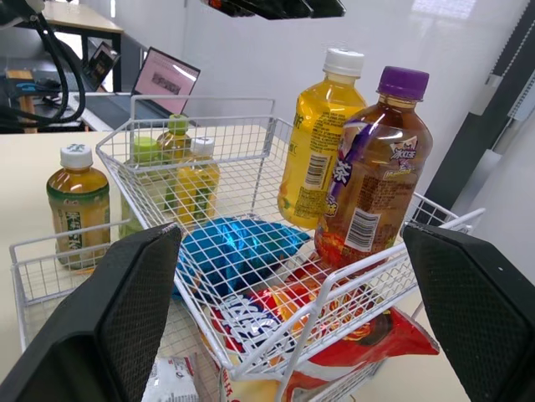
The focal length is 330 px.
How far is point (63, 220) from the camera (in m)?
0.349
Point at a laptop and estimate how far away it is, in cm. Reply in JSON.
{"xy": [164, 71], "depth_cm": 127.4}
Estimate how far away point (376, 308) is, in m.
0.218
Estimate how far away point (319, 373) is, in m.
0.248
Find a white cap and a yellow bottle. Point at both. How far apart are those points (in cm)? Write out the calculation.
White cap: pixel (340, 62), depth ≈ 25.2 cm
Yellow bottle: pixel (329, 102), depth ≈ 25.8 cm
Offset across the image ≈ 3.0 cm
Depth offset = 25.8 - 25.2 = 0.6 cm
Total distance = sqrt(offset across the image^2 + depth offset^2) = sqrt(3.0^2 + 0.6^2) = 3.1 cm
